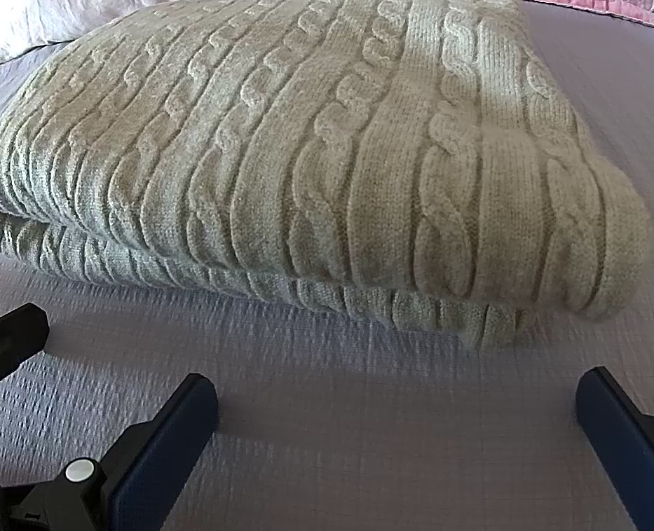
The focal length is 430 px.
1. Do you think the surface at (466, 57) or the surface at (75, 333) is closer to the camera? Tell me briefly.
The surface at (466, 57), it seems.
2. depth of the surface at (497, 169)
Answer in a sentence.
I'd estimate 7 centimetres.
3. What's the depth of the surface at (291, 356) in this frame? Tell me briefly.
12 centimetres, roughly.
4. What distance is there between the surface at (75, 333) and the surface at (94, 157)? Tell me briefly.
About 7 centimetres.
5. What distance separates the surface at (594, 249) from the surface at (466, 57)? Tell me briefly.
7 centimetres
6. What's the depth to the surface at (594, 249)? Tell me briefly.
Roughly 7 centimetres.
7. The surface at (94, 157): more than 20 centimetres from the lens or not? Reply YES or NO.
NO
